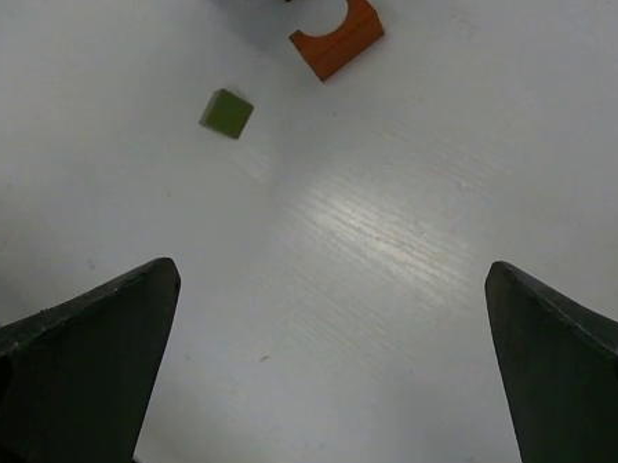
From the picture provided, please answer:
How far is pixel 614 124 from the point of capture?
1.077 ft

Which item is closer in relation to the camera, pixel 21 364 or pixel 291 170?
pixel 21 364

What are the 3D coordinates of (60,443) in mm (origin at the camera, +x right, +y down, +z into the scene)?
(-42, 36, 97)

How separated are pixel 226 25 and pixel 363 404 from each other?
312 mm

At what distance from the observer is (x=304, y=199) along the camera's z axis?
39.0 cm

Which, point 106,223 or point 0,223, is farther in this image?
point 0,223

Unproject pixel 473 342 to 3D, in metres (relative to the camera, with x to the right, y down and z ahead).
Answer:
(0.102, 0.069, 0.333)

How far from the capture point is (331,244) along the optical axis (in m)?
0.376

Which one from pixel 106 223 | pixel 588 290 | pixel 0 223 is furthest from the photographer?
pixel 0 223

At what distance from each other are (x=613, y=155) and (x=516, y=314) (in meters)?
0.261

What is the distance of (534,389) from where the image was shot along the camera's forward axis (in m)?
0.108

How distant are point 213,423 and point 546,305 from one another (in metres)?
0.319

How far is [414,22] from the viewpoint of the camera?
0.388 metres

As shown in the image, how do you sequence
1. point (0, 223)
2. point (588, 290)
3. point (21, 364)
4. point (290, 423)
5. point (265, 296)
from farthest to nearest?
point (0, 223) → point (265, 296) → point (290, 423) → point (588, 290) → point (21, 364)

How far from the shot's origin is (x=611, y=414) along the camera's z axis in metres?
0.075

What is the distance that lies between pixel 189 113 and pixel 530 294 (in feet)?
1.217

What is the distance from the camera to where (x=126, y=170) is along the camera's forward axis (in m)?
0.445

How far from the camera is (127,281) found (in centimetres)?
12.6

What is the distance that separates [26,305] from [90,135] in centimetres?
14.6

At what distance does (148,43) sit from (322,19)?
15.6cm

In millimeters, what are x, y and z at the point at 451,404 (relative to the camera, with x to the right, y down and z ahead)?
(88, 106, 330)

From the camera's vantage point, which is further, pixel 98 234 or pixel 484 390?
pixel 98 234

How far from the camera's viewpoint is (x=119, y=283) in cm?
12.5
